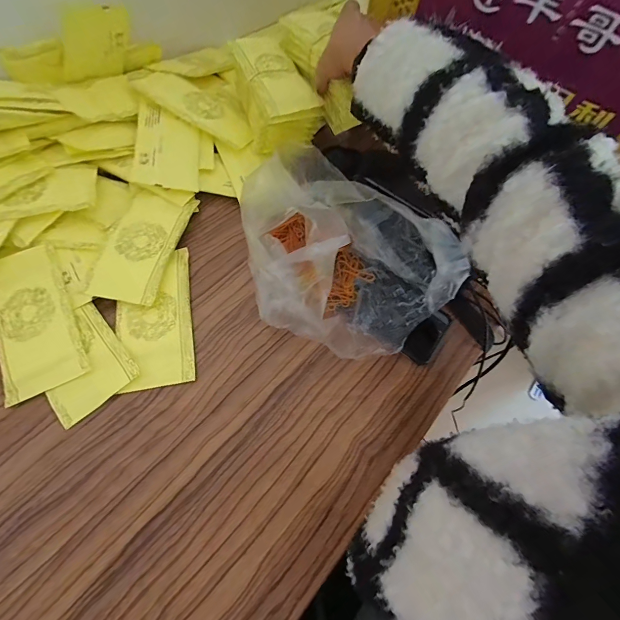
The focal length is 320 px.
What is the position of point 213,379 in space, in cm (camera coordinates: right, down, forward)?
(-10.6, 7.7, 35.3)

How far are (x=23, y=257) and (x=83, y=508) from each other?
0.29 m

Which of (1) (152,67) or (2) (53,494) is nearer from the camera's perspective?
(2) (53,494)

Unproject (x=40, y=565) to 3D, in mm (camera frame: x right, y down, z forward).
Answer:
(-232, 220, 276)

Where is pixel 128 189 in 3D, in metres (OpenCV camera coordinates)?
(-0.253, -0.168, 0.447)

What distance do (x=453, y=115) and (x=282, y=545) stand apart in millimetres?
398

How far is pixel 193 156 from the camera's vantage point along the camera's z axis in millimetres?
458

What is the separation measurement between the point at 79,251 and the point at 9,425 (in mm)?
199

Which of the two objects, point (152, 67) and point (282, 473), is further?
point (152, 67)

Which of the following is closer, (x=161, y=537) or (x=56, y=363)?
(x=161, y=537)

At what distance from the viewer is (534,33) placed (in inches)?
13.69

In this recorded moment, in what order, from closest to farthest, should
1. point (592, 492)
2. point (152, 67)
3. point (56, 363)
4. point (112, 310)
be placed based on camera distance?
1. point (592, 492)
2. point (56, 363)
3. point (112, 310)
4. point (152, 67)

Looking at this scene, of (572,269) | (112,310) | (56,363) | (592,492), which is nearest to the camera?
(592,492)

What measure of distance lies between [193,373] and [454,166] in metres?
0.32

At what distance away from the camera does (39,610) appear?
265 millimetres

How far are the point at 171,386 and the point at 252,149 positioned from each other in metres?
0.37

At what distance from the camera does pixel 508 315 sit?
234 millimetres

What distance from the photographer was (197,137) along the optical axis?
469 mm

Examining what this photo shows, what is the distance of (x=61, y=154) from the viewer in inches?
16.44

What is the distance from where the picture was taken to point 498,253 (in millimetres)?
232

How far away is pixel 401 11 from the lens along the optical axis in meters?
0.42

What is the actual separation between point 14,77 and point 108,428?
0.48 m

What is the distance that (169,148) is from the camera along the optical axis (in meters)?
0.45
